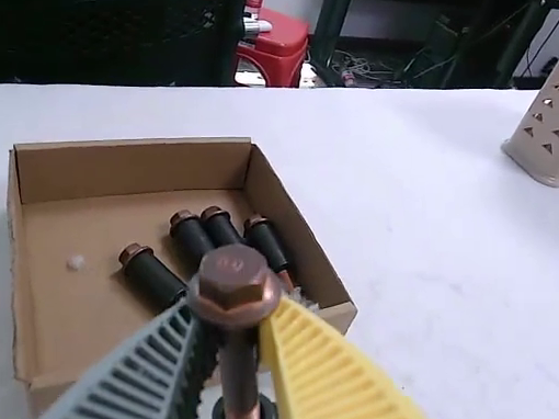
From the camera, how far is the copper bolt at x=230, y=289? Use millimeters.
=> 113 mm
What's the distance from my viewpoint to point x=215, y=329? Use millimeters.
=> 114 mm
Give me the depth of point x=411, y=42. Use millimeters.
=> 2386 mm
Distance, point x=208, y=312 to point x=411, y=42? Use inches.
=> 98.3 in
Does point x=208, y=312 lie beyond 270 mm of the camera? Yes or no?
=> No
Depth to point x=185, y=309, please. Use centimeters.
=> 11.6 cm
